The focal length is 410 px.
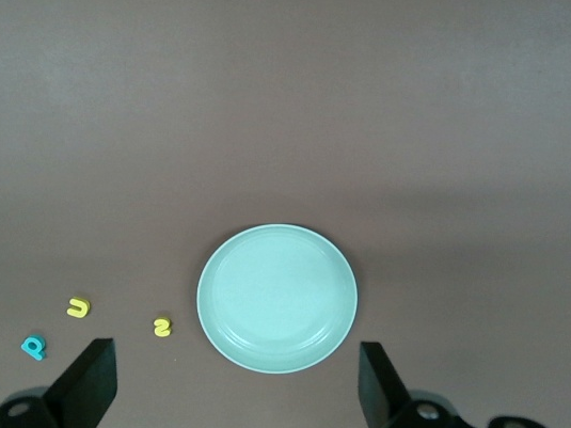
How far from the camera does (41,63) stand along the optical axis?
0.459m

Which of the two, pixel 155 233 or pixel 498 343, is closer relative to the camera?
pixel 155 233

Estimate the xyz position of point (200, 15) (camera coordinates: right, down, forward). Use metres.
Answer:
(-0.097, -0.226, 0.456)

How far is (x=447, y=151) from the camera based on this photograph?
0.504 metres

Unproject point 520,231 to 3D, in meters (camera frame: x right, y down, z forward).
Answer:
(0.295, 0.021, 0.530)

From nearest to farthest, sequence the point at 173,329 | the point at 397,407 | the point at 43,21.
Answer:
the point at 397,407
the point at 43,21
the point at 173,329

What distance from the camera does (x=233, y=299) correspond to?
1.739 feet

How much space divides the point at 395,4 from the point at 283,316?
399 mm

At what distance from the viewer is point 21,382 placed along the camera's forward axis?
54.9 centimetres

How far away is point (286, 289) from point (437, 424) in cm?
43.2

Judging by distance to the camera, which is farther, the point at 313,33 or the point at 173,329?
the point at 173,329

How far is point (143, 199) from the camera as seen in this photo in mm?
501

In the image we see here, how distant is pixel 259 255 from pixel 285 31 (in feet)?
0.880

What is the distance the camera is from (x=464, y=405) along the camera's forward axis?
22.95 inches

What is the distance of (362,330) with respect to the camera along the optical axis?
0.552 m

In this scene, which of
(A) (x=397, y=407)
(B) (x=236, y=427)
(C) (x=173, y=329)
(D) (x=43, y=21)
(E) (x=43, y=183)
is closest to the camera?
(A) (x=397, y=407)

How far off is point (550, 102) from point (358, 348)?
0.385 metres

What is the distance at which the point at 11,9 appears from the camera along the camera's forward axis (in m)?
0.445

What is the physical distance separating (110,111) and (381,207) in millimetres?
347

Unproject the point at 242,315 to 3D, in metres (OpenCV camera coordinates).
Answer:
(-0.056, 0.131, 0.536)

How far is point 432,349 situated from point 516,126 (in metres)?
0.303

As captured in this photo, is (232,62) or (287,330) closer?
(232,62)

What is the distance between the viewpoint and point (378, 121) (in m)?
0.492
